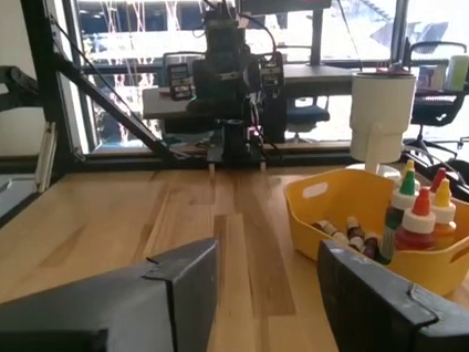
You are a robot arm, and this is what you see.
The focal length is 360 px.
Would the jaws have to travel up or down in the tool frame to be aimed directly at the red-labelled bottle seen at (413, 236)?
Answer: Down.
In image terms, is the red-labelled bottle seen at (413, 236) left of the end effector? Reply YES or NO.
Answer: NO
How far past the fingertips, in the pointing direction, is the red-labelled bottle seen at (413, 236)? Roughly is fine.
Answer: 0.20 meters forward.
